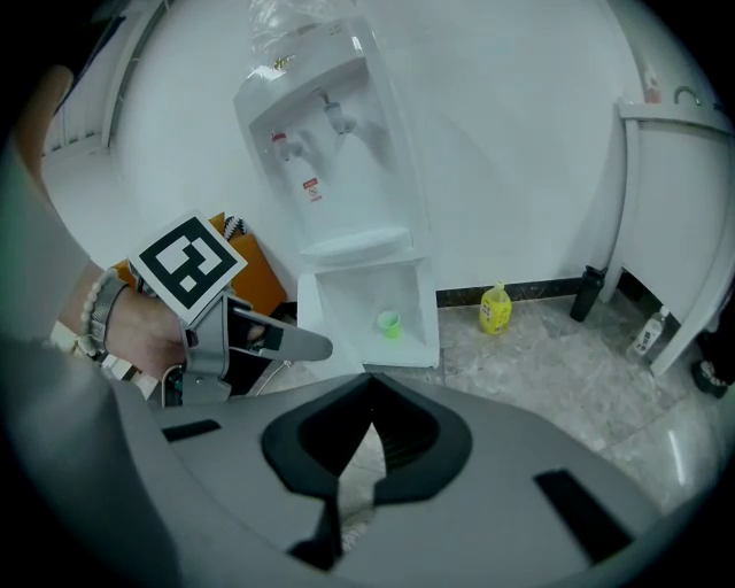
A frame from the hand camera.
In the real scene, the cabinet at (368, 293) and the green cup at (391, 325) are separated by 148 mm, point to point.
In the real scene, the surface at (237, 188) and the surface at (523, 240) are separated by 1167 mm, point to point.
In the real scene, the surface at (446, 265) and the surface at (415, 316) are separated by 224 mm, point to point.
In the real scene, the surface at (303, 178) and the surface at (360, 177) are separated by 119 mm, point to point.
